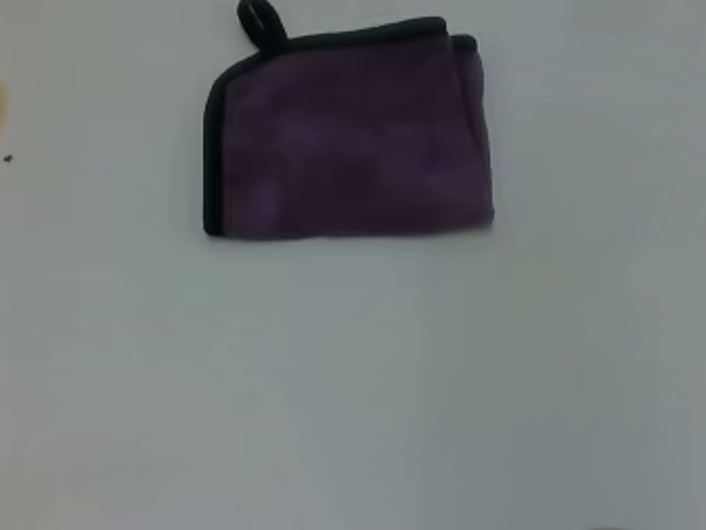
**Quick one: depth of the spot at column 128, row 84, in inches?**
Approx. 24 inches

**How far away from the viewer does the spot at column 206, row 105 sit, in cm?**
Approx. 60 centimeters

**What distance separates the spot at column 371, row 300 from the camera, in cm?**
Approx. 54 centimeters

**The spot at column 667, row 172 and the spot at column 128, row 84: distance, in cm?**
Approx. 26 centimeters

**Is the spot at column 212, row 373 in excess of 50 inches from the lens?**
No

